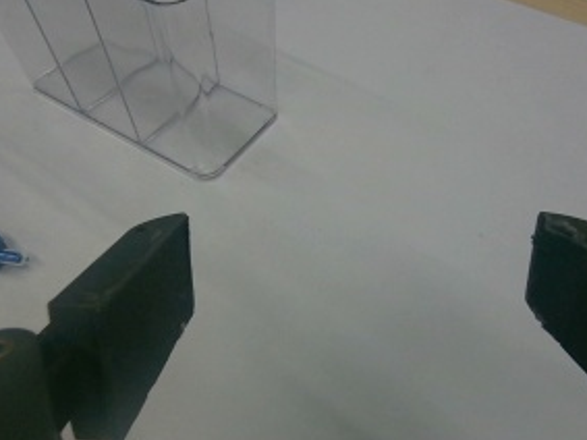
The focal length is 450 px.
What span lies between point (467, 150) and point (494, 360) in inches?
4.24

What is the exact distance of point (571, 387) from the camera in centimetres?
15.7

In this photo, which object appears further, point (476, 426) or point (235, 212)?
point (235, 212)

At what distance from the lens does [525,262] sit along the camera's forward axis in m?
0.187

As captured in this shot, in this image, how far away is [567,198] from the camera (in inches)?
8.13

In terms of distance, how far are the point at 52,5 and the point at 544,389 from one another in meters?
0.233

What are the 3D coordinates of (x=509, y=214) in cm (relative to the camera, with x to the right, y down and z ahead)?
(9.9, -0.2, 20.1)

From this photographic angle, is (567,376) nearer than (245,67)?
Yes

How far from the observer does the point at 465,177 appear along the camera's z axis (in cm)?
21.4

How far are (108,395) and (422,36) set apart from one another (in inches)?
11.05

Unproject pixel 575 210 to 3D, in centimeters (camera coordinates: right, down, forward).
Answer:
(13.2, -0.4, 20.2)

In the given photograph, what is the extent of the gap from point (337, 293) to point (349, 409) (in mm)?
44

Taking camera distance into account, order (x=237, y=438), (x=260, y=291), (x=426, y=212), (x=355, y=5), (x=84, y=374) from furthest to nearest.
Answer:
1. (x=355, y=5)
2. (x=426, y=212)
3. (x=260, y=291)
4. (x=237, y=438)
5. (x=84, y=374)

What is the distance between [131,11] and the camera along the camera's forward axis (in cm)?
15.2

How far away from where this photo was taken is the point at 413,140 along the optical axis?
0.229 m

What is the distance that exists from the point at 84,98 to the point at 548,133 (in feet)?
0.781

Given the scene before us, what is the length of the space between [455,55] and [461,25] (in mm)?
34

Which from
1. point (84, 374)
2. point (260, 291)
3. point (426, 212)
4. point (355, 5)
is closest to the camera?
point (84, 374)

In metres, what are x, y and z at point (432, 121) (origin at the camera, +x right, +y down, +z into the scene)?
(0.075, -0.053, 0.237)

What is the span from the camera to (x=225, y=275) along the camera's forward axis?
0.605 ft

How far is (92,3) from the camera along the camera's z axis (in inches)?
6.36

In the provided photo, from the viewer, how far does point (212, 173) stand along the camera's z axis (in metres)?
0.212

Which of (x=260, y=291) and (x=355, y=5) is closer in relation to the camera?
(x=260, y=291)
